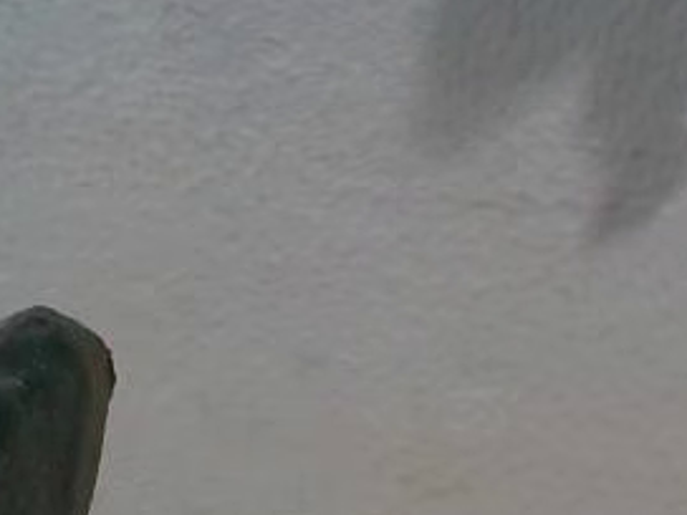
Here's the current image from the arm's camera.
the spot at pixel (x=1, y=102) z distance from camera: 167 millimetres.
closer to camera (the spot at pixel (x=314, y=210) vs the spot at pixel (x=554, y=102)): The spot at pixel (x=554, y=102).
the spot at pixel (x=226, y=130) distance to camera: 161 millimetres.
the spot at pixel (x=652, y=135) z distance from camera: 143 millimetres.
viewer distance to the spot at pixel (x=49, y=478): 82 millimetres.
d(the spot at pixel (x=554, y=102), the spot at pixel (x=226, y=130)): 50 millimetres.
true distance the spot at pixel (x=137, y=188) to the spot at pixel (x=1, y=102): 25 millimetres.
the spot at pixel (x=137, y=188) z-depth: 172 millimetres.
